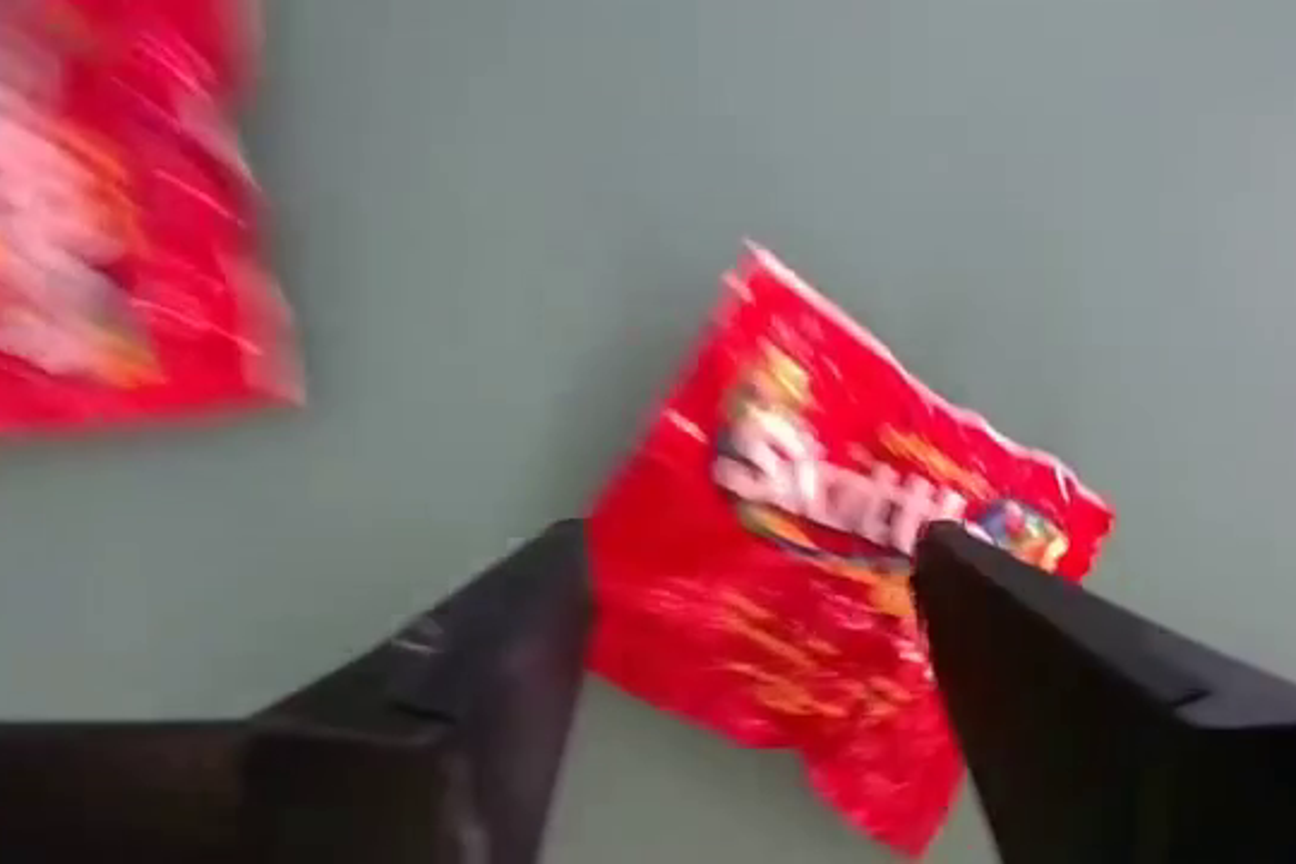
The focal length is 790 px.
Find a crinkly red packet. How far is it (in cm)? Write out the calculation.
Position in the image: (807, 454)
Edge pixels: (725, 734), (929, 391)
Span in the image = √((929 - 725)² + (734 - 391)²) = 399 px
Real span ≈ 6.4 cm
Distance = focal length · real span / span in the image = 790 · 6.4 / 399 = 12.7 cm
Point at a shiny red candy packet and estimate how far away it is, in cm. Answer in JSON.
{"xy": [109, 313], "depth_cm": 12.4}
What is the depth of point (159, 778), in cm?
3.4
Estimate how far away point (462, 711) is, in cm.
6.0
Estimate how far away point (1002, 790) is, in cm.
8.5
